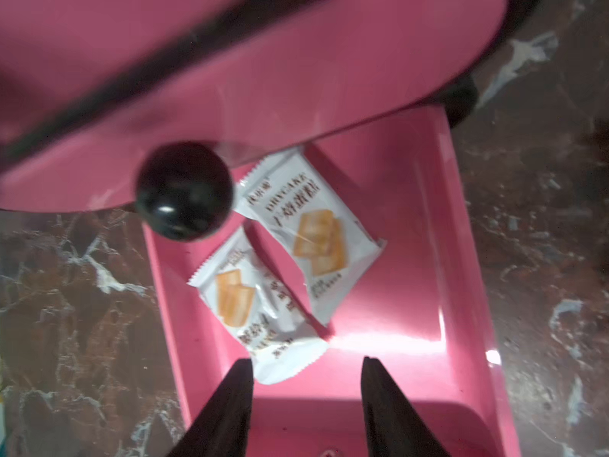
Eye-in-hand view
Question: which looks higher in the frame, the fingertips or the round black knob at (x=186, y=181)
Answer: the round black knob at (x=186, y=181)

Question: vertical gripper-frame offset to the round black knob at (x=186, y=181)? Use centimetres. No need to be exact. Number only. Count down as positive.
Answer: -6

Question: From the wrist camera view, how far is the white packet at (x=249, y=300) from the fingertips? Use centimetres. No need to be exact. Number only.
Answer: 7

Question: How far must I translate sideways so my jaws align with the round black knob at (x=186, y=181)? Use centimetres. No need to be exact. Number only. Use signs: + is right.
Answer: -4

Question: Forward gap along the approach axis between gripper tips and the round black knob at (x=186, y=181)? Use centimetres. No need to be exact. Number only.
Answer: 1

